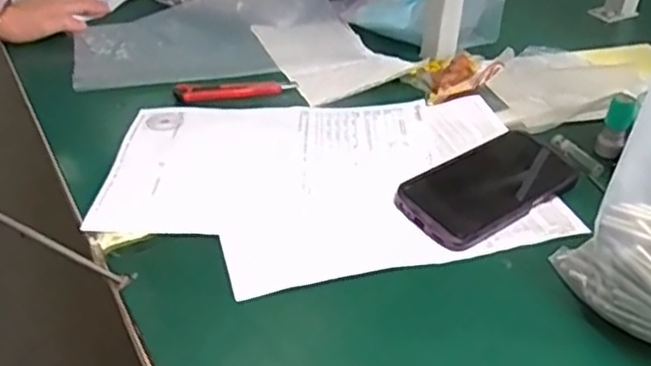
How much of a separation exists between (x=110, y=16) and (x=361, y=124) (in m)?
0.445

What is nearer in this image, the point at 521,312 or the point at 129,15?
the point at 521,312

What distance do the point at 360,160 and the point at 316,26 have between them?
323 mm

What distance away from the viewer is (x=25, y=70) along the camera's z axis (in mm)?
824

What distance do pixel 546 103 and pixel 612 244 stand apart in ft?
0.996

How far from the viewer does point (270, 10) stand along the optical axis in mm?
919

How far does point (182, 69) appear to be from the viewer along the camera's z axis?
2.626 feet

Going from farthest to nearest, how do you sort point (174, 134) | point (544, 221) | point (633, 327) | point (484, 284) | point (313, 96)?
1. point (313, 96)
2. point (174, 134)
3. point (544, 221)
4. point (484, 284)
5. point (633, 327)

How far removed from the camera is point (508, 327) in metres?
0.484

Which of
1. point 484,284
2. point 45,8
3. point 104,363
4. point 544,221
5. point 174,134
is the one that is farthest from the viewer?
point 104,363

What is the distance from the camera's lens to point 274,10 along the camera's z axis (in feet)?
3.018

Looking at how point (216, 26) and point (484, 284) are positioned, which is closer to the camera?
point (484, 284)

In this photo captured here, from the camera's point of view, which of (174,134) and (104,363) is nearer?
(174,134)

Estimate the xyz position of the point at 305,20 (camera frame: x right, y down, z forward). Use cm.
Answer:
(-2.7, -21.6, 91.0)

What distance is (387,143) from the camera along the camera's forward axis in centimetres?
65.6

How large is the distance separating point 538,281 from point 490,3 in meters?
0.431

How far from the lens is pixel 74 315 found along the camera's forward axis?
3.643 feet

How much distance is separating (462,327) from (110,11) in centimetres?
72.5

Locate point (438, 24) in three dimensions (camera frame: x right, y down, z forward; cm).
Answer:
(13.2, -18.4, 79.7)

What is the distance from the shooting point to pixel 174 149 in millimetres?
651

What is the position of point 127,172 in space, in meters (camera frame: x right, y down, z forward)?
(-0.179, -0.010, 0.618)

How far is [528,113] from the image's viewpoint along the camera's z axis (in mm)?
715

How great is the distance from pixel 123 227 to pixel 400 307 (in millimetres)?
230
